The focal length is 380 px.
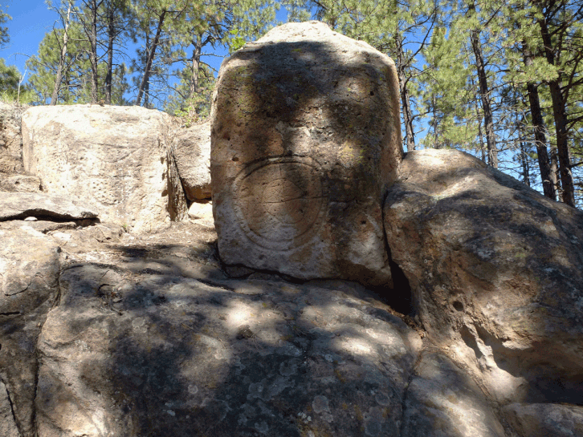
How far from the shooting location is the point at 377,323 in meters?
2.58

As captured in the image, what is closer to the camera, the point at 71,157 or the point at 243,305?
the point at 243,305

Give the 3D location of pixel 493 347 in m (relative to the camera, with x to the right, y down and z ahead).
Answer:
(1.21, 0.78, 2.29)

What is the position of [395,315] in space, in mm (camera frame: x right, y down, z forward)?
(764, 714, 2801)

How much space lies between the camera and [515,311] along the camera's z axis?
2205mm

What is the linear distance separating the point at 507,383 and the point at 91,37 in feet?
39.4

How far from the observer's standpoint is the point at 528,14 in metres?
6.35

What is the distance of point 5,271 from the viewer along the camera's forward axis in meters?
2.22

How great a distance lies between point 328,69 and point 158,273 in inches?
84.0

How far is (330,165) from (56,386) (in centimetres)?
226

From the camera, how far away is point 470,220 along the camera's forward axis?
2.57m

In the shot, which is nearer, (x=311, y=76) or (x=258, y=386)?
(x=258, y=386)

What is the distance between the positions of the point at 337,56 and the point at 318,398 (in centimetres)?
270

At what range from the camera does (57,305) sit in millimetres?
2217

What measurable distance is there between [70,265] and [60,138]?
6.38 feet

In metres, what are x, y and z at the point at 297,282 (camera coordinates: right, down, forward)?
(0.05, 0.53, 3.15)

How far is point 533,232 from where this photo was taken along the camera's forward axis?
95.3 inches

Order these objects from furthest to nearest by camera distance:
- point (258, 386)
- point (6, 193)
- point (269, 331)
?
point (6, 193) → point (269, 331) → point (258, 386)

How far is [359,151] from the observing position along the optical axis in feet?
9.91

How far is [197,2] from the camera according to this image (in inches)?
377

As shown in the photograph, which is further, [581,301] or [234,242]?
[234,242]

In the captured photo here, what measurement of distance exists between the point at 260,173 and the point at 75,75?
42.0 ft

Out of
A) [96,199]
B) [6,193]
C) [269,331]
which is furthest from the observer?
[96,199]
